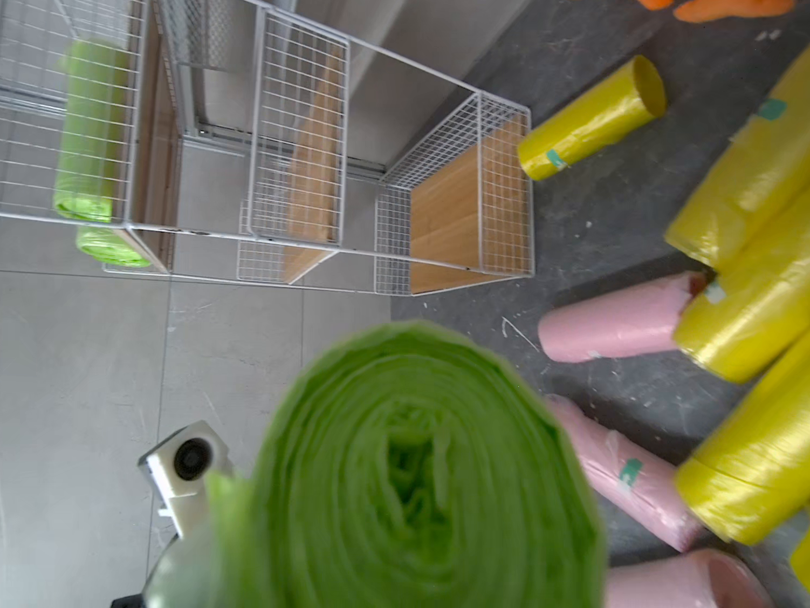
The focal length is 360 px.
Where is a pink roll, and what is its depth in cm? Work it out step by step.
Location: (623, 323)
Edge pixels: (542, 345), (683, 310)
Apparent size = √((683 − 542)² + (345 − 310)²) = 145 px
True size ≈ 12.5 cm
Depth = focal length × true size ÷ apparent size = 360 × 12.5 ÷ 145 = 31.0 cm
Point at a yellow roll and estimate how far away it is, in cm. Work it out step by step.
Location: (623, 103)
Edge pixels: (575, 99), (608, 145)
Apparent size = √((608 − 575)² + (145 − 99)²) = 57 px
True size ≈ 5.0 cm
Depth = focal length × true size ÷ apparent size = 360 × 5.0 ÷ 57 = 31.6 cm
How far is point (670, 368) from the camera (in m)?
0.302
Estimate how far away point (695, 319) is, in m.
0.245
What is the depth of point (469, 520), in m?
0.071
